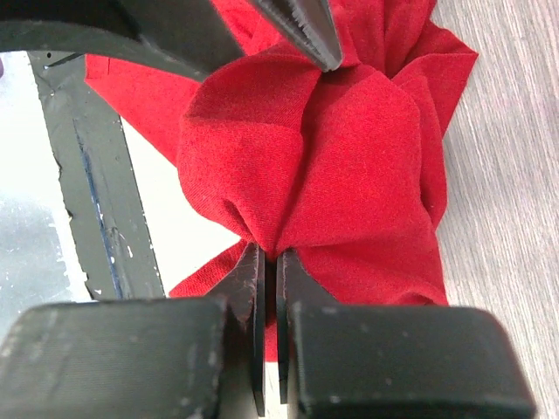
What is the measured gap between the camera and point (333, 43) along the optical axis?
0.459 feet

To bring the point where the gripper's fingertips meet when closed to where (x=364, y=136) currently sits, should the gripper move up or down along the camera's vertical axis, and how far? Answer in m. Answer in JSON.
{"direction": "up", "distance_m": 0.053}

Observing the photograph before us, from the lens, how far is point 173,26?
13.4cm

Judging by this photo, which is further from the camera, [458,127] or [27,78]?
[27,78]

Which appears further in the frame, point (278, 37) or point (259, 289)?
point (278, 37)

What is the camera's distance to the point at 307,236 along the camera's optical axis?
0.131 m

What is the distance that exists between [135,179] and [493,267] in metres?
0.362

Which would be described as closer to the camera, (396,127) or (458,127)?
(396,127)

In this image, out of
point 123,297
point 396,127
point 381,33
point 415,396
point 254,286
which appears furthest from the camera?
point 123,297

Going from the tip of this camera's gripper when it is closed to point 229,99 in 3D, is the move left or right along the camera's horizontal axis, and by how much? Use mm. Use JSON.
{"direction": "left", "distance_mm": 18}

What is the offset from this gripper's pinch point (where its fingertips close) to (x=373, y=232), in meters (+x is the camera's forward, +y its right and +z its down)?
(0.014, 0.047, -0.007)

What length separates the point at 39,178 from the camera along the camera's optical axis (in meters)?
0.413

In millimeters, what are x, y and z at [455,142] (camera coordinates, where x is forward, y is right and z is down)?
(284, 146, -55)

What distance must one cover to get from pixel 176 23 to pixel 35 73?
0.371m

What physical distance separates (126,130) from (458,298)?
1.224 feet

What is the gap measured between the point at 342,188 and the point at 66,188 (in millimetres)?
380

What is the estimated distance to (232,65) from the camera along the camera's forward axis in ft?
0.475

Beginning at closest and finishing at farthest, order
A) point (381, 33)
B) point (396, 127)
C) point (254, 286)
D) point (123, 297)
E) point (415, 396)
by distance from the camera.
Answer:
point (415, 396)
point (254, 286)
point (396, 127)
point (381, 33)
point (123, 297)

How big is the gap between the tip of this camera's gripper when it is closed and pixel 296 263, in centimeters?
3.5

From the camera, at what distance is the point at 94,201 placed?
39.3 cm

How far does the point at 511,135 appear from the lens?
272 mm

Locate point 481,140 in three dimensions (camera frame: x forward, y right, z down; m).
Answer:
(0.278, 0.165, -0.056)

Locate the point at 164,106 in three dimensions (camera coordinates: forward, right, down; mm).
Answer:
(351, -120, -106)

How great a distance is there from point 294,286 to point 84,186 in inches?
15.10

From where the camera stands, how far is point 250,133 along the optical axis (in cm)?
13.0

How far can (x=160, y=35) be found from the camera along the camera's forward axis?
12.8cm
